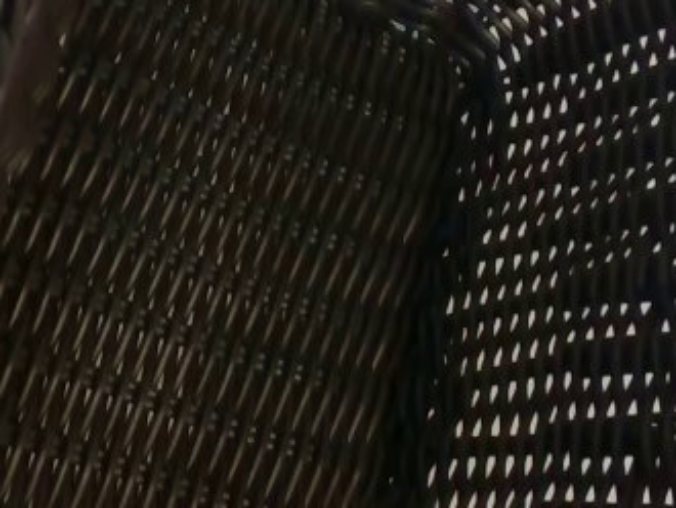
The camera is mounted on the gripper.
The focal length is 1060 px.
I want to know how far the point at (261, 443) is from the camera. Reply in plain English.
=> The depth of the point at (261, 443) is 0.289 m.
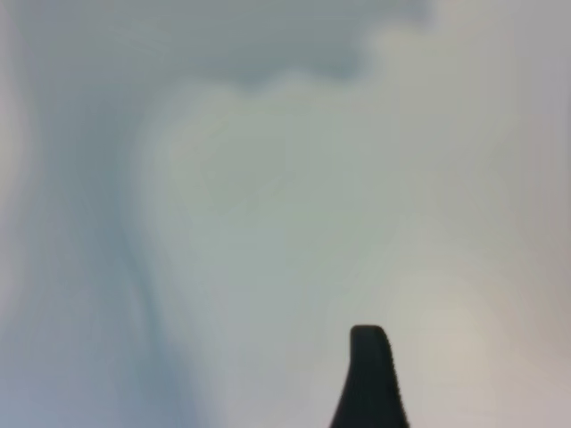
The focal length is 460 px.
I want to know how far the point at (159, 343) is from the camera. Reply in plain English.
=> The depth of the point at (159, 343) is 0.251 m.
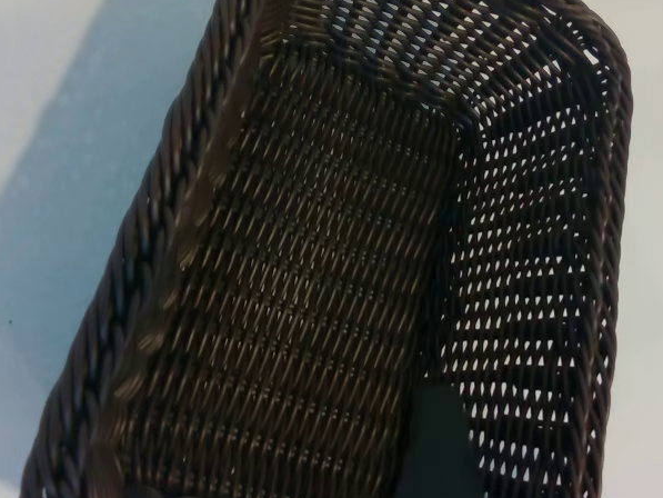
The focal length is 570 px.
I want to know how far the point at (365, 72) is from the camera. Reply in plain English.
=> The depth of the point at (365, 72) is 0.321 m.
